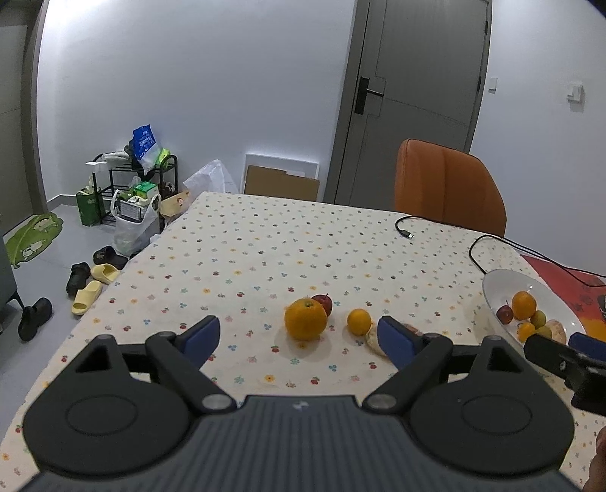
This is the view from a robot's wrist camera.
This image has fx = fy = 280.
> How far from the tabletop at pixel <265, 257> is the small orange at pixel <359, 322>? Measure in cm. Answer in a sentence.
The distance of the small orange at pixel <359, 322> from the tabletop at pixel <265, 257> is about 15.6 cm.
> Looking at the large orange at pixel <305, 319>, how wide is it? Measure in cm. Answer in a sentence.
The large orange at pixel <305, 319> has a width of 3.9 cm.
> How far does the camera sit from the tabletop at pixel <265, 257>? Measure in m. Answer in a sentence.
The distance between the lens and the tabletop at pixel <265, 257> is 0.364 m.
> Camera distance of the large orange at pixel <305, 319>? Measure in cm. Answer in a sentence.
The range from the camera to the large orange at pixel <305, 319> is 24.4 cm.
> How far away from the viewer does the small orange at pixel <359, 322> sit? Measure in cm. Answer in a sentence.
The distance between the lens and the small orange at pixel <359, 322> is 26.2 cm.
